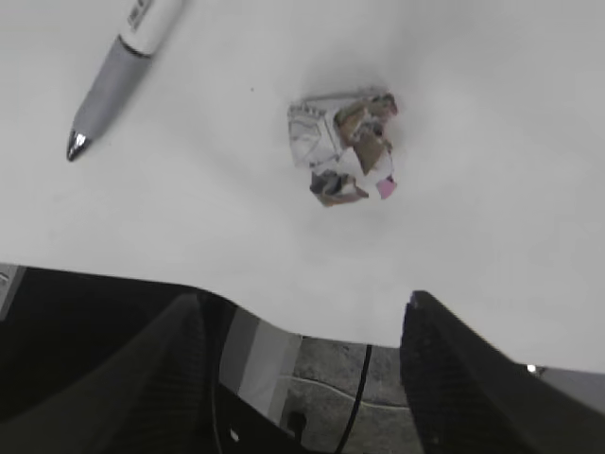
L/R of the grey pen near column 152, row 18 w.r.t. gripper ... Left
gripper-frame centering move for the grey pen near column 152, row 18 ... Left: 4.4 cm; up: 6.7 cm
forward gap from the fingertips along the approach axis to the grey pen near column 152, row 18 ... 5.5 cm
